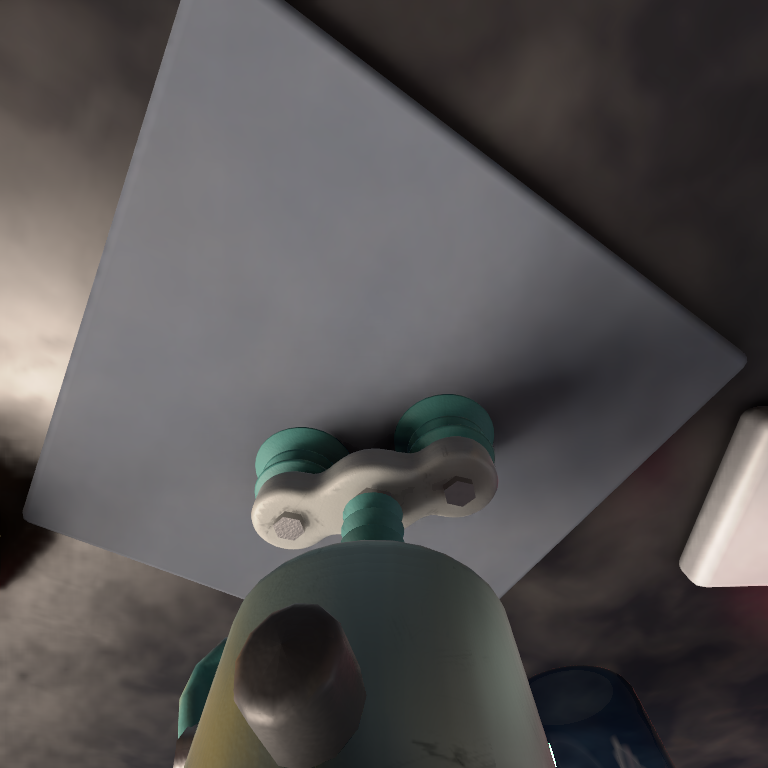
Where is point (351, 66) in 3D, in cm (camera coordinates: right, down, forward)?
(-0.7, -7.1, 8.8)

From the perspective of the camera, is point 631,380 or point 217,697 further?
point 631,380

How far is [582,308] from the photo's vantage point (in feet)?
0.37

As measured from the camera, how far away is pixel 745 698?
21.8 centimetres

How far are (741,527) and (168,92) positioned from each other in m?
0.22

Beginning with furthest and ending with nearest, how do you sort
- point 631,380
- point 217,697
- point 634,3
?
point 631,380 > point 634,3 > point 217,697

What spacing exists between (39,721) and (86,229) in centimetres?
26.4

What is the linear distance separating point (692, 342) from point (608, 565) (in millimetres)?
106

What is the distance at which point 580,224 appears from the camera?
112mm

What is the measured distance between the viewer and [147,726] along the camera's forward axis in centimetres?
21.4

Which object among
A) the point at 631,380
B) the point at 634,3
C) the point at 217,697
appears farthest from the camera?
the point at 631,380

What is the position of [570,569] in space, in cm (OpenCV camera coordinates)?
(8.1, 8.1, 17.1)

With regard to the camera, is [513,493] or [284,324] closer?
[284,324]

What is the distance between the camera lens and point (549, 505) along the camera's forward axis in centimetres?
14.3

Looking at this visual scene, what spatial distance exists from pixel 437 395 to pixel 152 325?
0.280 feet

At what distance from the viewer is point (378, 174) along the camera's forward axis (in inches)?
3.82

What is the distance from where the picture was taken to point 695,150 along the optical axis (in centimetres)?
10.5

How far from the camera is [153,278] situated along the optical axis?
0.11m

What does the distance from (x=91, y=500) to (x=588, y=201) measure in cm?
18.5

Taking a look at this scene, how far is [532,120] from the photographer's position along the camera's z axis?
10.2 centimetres

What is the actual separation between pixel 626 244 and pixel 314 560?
4.70 inches

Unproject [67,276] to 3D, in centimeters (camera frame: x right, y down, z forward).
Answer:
(-9.3, -3.1, 11.5)

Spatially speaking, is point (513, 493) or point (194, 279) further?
point (513, 493)
